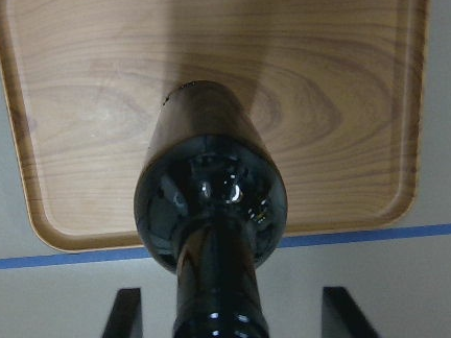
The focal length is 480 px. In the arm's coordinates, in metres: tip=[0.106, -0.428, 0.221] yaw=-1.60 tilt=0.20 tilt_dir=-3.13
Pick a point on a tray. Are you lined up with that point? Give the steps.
Tray: pixel (311, 28)
Going straight down, the gripper lands at: (230, 312)
Gap right in the image ~ 0.077 m
Gap up in the image ~ 0.074 m
Image right, in the arm's axes = (cos(yaw), sin(yaw)) = (cos(-1.60), sin(-1.60)) = (-0.029, -1.000)
Image up, in the arm's axes = (-sin(yaw), cos(yaw)) = (1.000, -0.029)
Move = gap right * image right + gap up * image up = 0.077 * (-0.029, -1.000) + 0.074 * (1.000, -0.029) = (0.072, -0.079) m
Target = tip + move = (0.106, -0.428) + (0.072, -0.079) = (0.178, -0.507) m
Distance to move = sqrt(0.072**2 + (-0.079)**2) = 0.107 m
Lined up (within 0.02 m)? 0.107 >= 0.02, so no
